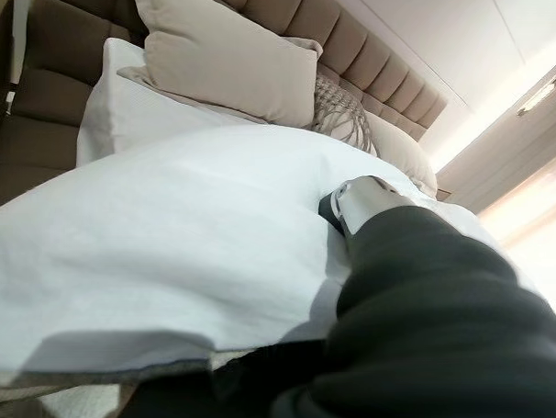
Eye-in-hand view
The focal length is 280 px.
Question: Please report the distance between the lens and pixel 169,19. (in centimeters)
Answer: 78.7 cm.

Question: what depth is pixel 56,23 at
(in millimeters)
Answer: 793 mm.

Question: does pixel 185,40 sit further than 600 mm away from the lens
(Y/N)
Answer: Y.

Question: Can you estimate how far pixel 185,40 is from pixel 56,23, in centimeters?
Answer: 37.1 cm.

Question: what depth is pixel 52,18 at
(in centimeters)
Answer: 78.6 cm.

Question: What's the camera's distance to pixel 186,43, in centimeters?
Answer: 78.1 cm.

